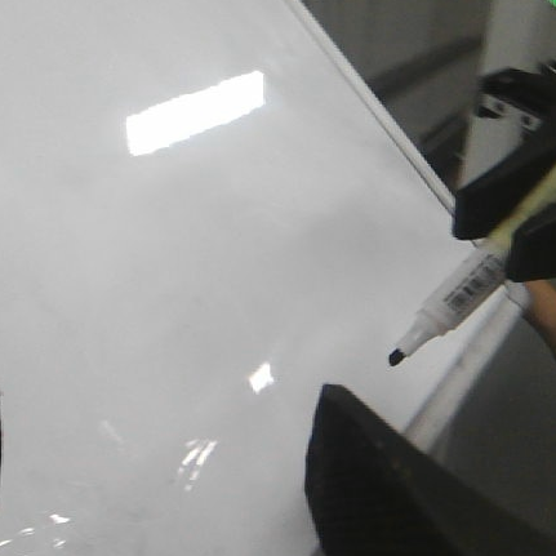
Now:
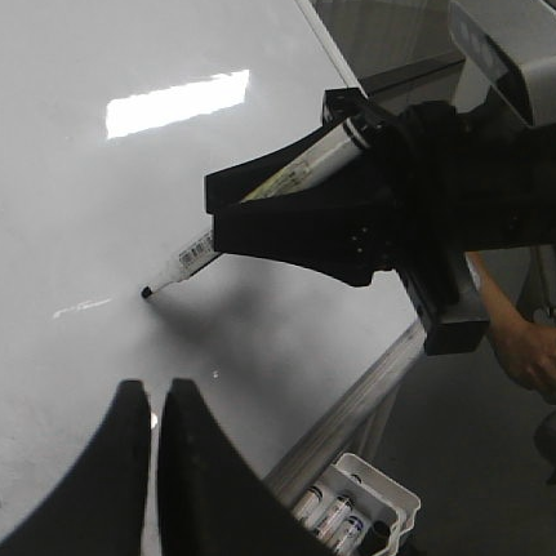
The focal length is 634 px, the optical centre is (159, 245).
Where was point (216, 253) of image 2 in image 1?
moved
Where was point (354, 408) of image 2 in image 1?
hidden
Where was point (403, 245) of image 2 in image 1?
moved
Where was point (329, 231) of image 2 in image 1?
moved
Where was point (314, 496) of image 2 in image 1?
hidden
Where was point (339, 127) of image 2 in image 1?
moved
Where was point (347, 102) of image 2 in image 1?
moved
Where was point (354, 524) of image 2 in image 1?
out of view
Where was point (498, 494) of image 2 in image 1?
out of view
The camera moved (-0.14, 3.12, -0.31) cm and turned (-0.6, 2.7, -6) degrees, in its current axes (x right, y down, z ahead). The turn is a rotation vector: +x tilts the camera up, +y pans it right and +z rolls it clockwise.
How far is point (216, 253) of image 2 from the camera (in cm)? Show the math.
Same point in image 1: it moved, so can't triangulate
Estimated depth ≈ 30.9 cm
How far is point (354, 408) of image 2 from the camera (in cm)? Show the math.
Same point in image 1: hidden, so can't triangulate
Estimated depth ≈ 38.2 cm
